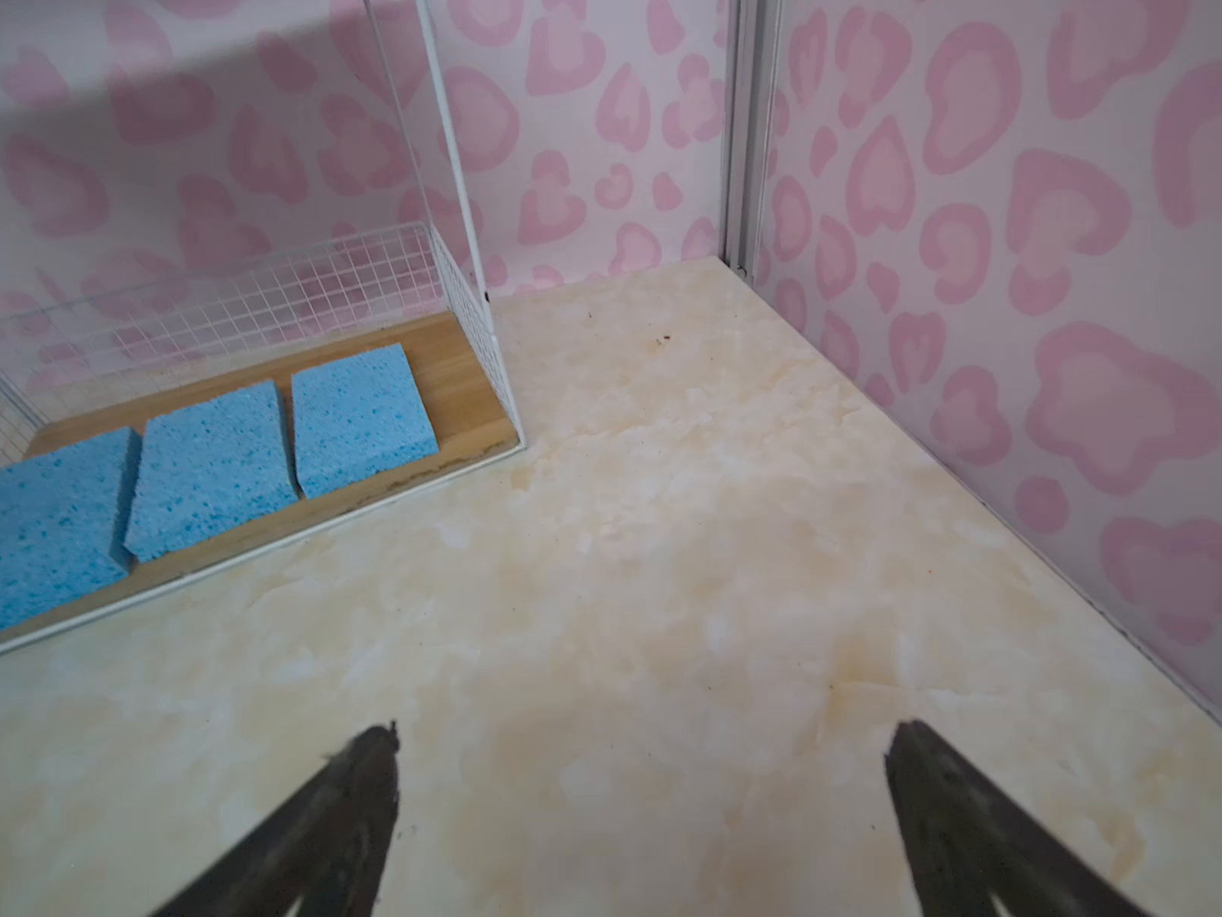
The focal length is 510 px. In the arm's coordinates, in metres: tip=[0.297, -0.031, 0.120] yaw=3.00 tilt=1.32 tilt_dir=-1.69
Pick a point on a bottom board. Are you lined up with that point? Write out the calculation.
Bottom board: at (470, 422)
Spot straight below the gripper: (663, 901)
Offset right in the picture ≈ -0.118 m
Offset up in the picture ≈ 0.231 m
Picture right, in the arm's axes = (cos(yaw), sin(yaw)) = (cos(3.00), sin(3.00)) = (-0.990, 0.141)
Picture up, in the arm's axes = (-sin(yaw), cos(yaw)) = (-0.141, -0.990)
Move = offset right × picture right + offset up × picture up = -0.118 × (-0.990, 0.141) + 0.231 × (-0.141, -0.990) = (0.084, -0.245) m
New position = tip + move = (0.297, -0.031) + (0.084, -0.245) = (0.381, -0.276) m
Length of the move = √(0.084² + (-0.245)²) = 0.259 m
Lined up (within 0.02 m)? 0.259 ≥ 0.02, so no
